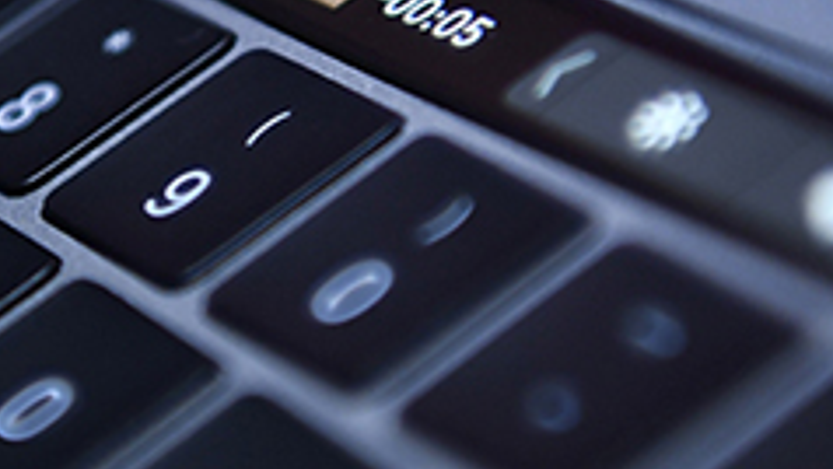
<question>Where along the depth axis is the black key at (393, 264), counting from the camera, in inches?</question>
<answer>roughly 5.8 inches</answer>
<question>Where along the depth axis is the matte key surface at (596, 376), counting from the camera, in inches?</question>
<answer>roughly 5.4 inches</answer>
<question>Where along the depth axis is pixel (306, 33), counting from the camera, in inches?</question>
<answer>roughly 6.4 inches</answer>
